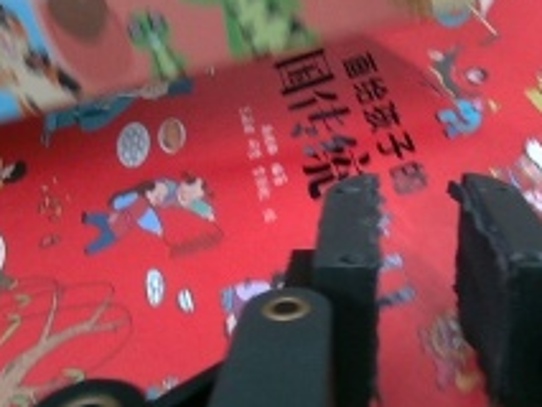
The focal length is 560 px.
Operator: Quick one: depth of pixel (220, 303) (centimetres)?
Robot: Around 13.7 centimetres
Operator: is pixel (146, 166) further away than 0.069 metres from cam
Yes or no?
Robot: Yes
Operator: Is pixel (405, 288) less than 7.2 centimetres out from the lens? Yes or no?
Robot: No
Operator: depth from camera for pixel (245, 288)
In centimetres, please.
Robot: Around 13.7 centimetres
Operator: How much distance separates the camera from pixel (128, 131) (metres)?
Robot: Around 0.179 metres
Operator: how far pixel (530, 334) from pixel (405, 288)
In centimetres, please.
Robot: Around 5.5 centimetres
